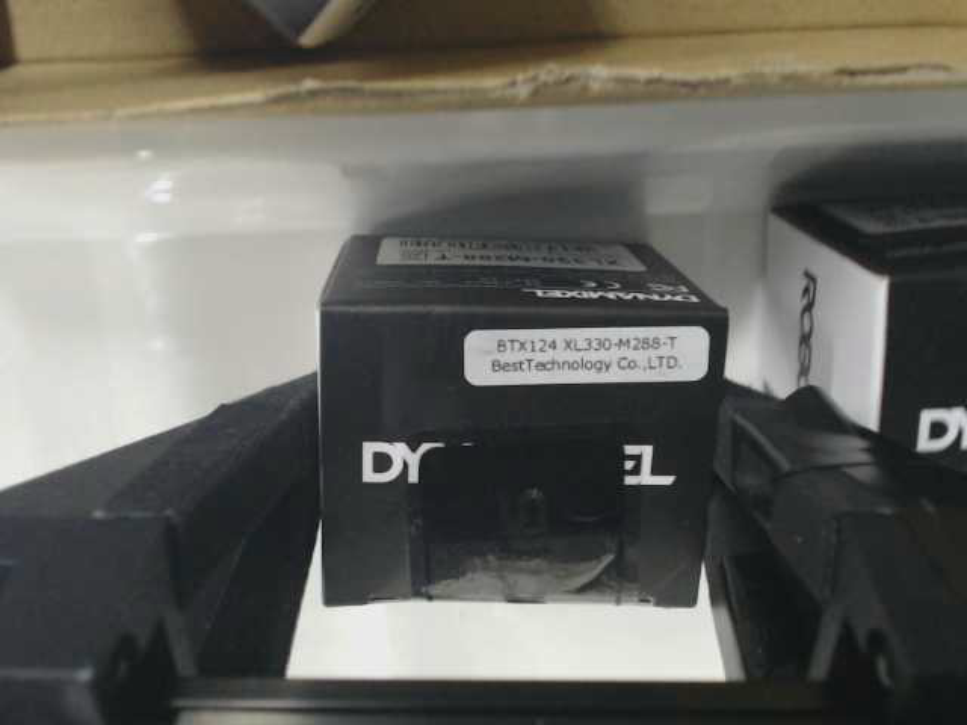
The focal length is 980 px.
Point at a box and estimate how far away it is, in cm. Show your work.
Position in the image: (522, 410)
Edge pixels: (319, 419), (716, 419)
Apparent size = 716 - 319 = 397 px
True size ≈ 5.8 cm
Depth = focal length * true size / apparent size = 980 * 5.8 / 397 = 14.3 cm
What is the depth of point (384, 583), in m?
0.150
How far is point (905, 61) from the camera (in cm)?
11.3
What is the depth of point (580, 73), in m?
0.111
